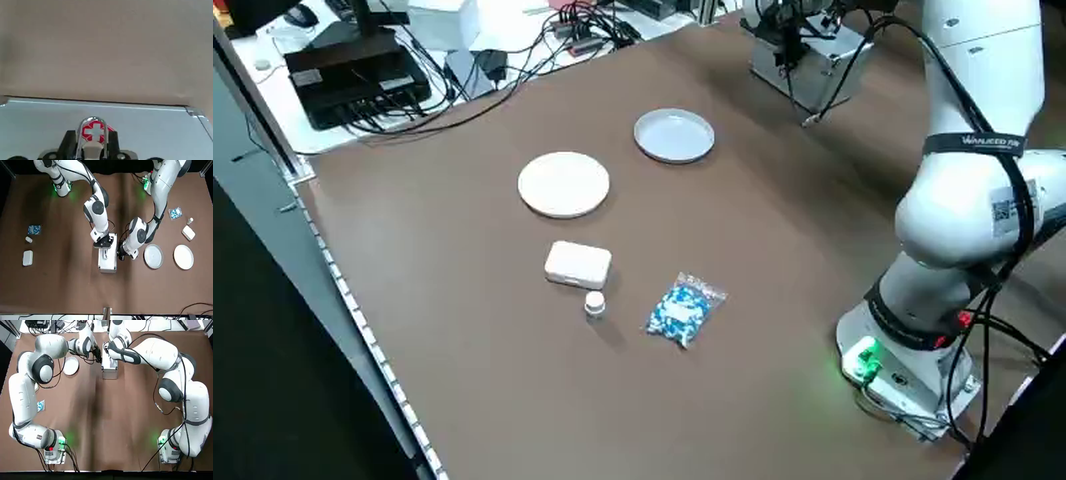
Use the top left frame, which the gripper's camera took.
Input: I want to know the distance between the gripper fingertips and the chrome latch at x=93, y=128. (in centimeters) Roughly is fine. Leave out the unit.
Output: 3
